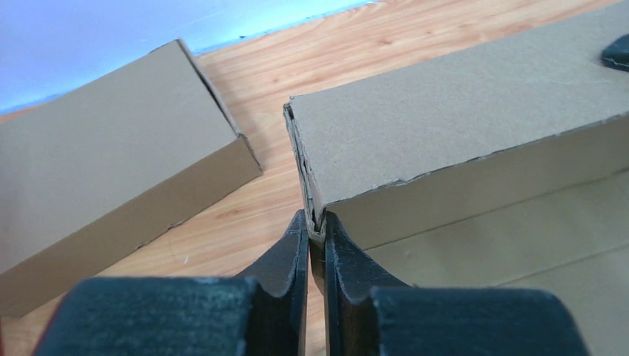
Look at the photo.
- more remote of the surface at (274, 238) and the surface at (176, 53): The surface at (176, 53)
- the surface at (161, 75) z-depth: 341 millimeters
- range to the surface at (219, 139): 284 millimeters
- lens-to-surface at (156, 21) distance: 430 millimeters
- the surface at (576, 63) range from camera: 130 millimeters
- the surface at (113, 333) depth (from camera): 30 millimeters
